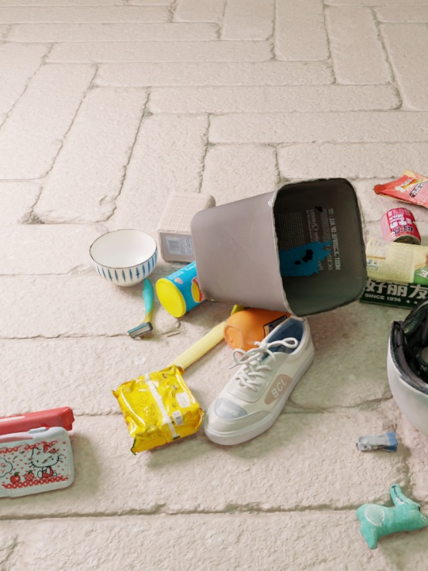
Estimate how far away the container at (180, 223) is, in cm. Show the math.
Edges: (195, 193), (168, 261)
Actual size across the line of sight ≈ 13.7 cm
Size in the image = √((195 - 168)² + (261 - 193)²) = 73 px
Focal length ≈ 730 px
Depth = focal length · actual size / size in the image = 730 · 13.7 / 73 = 137.0 cm
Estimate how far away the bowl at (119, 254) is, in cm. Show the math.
Edges: (89, 256), (157, 256)
Actual size across the line of sight ≈ 12.0 cm
Size in the image = 157 - 89 = 68 px
Depth = focal length · actual size / size in the image = 730 · 12.0 / 68 = 128.8 cm
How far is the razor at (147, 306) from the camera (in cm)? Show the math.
Edges: (150, 280), (131, 338)
Actual size across the line of sight ≈ 10.2 cm
Size in the image = √((150 - 131)² + (338 - 280)²) = 61 px
Depth = focal length · actual size / size in the image = 730 · 10.2 / 61 = 122.1 cm
